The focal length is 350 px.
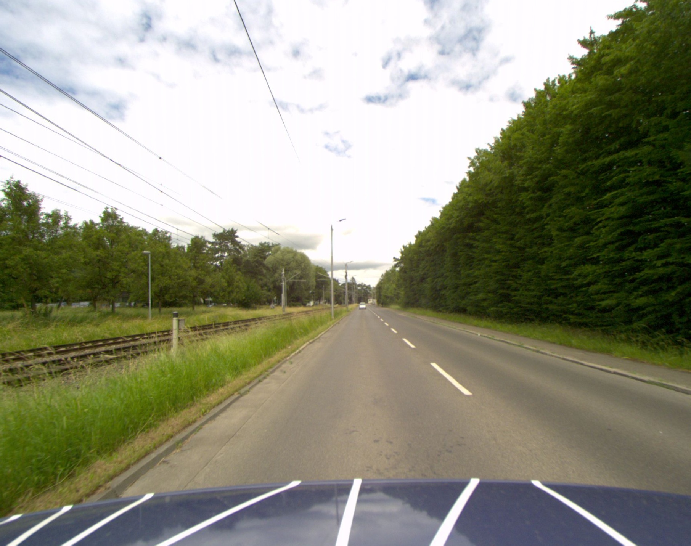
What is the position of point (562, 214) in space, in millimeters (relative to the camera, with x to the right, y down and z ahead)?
(9674, -2551, 15364)

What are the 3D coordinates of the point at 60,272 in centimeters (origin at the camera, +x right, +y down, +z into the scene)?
(-1899, 10, 2405)

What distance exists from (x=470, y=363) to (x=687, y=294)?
6.51 meters

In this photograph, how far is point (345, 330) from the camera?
68.3ft

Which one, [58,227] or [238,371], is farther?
[58,227]

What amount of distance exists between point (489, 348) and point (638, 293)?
5199 mm

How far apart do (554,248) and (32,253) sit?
30604 millimetres

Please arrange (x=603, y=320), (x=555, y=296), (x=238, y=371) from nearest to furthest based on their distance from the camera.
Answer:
1. (x=238, y=371)
2. (x=603, y=320)
3. (x=555, y=296)

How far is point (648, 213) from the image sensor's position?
10.4 metres

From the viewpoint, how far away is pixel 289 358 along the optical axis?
33.7 ft

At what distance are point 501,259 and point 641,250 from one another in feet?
34.1

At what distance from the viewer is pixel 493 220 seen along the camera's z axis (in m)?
25.7

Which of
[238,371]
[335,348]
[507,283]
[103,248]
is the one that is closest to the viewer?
[238,371]

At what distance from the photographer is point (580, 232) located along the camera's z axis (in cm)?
1444

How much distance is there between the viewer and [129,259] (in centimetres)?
3083

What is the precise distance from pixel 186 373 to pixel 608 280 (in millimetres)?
15791

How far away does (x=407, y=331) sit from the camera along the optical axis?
18858mm

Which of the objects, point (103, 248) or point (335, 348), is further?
point (103, 248)

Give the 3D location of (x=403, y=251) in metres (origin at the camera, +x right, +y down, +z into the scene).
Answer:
(9.88, -3.51, 58.48)

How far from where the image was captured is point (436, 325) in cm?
2355

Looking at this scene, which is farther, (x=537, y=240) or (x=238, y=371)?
(x=537, y=240)

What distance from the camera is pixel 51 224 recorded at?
996 inches

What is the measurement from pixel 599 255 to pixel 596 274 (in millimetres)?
767
